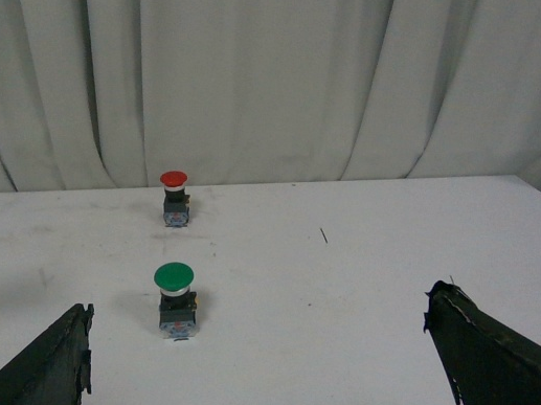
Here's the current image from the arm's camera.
Where's the green button at pixel (x=174, y=275) relative to the claw, left or right? From what I can see, left.
For this image, determine the depth of the green button at pixel (x=174, y=275). Looks like 40.2 cm.
